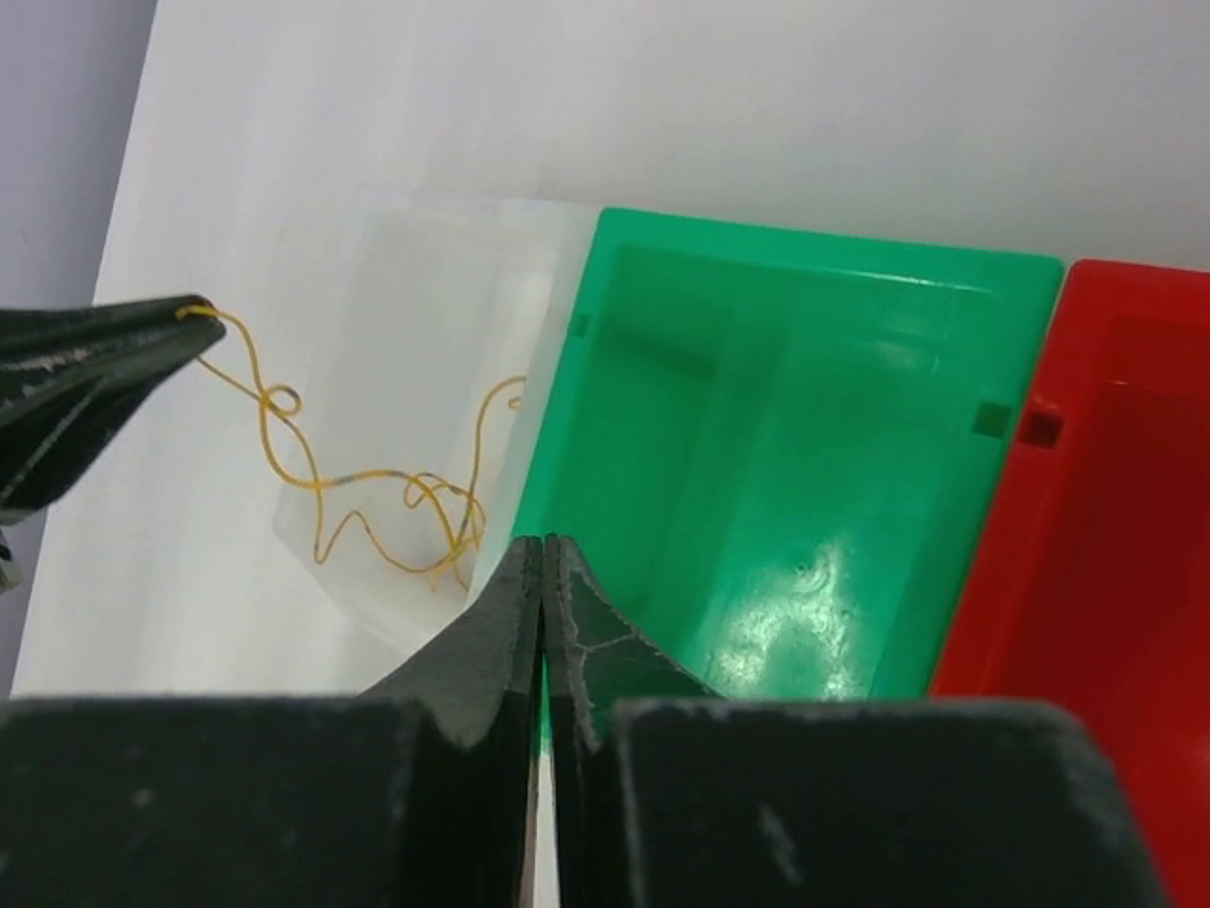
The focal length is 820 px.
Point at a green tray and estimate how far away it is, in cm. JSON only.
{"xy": [796, 367], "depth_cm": 27.3}
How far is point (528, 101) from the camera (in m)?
0.37
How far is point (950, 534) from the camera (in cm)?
17.2
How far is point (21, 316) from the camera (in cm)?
21.0
